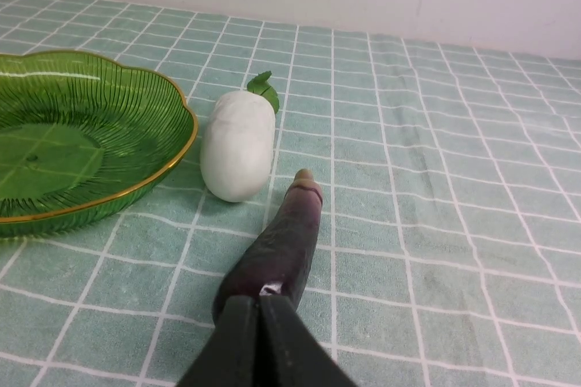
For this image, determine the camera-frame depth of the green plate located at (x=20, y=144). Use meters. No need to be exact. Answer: 0.42 m
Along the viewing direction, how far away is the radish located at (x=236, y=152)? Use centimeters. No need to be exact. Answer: 35 cm
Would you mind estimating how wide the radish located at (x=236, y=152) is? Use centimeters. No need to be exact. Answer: 5 cm
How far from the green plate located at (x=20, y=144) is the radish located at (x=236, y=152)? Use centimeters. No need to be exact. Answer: 19 cm
